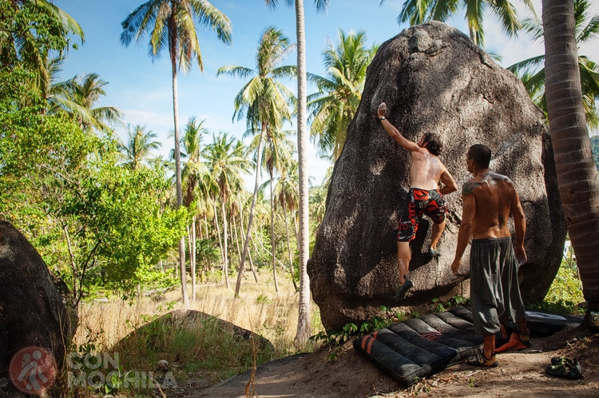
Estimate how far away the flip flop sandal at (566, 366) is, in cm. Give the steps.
Edges: (545, 369), (583, 376)
True size: about 32.7 cm
Apparent size = sqrt((583 - 545)^2 + (376 - 369)^2) = 39 px
Focal length: about 390 px
Depth = focal length * true size / apparent size = 390 * 32.7 / 39 = 327.0 cm
